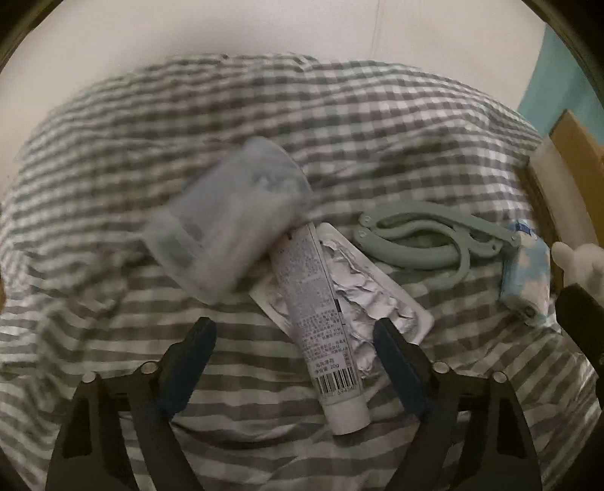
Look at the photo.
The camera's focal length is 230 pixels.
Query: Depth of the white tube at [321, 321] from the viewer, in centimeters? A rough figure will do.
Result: 12 centimeters.
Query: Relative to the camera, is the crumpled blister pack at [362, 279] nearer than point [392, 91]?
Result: Yes.
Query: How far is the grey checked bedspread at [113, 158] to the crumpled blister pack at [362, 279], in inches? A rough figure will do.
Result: 9 inches.
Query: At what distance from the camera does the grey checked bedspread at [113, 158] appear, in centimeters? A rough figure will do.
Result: 14 centimeters.
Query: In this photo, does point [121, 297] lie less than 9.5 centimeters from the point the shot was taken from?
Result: No.
